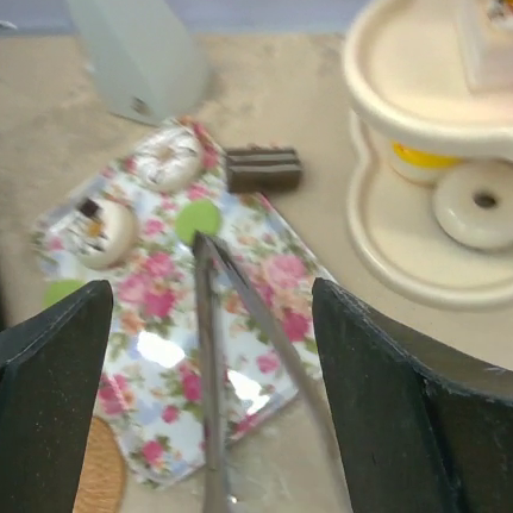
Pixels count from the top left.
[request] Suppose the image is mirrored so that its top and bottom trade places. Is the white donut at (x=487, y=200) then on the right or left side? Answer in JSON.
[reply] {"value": "right"}
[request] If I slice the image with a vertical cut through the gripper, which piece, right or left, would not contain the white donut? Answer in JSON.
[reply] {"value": "left"}
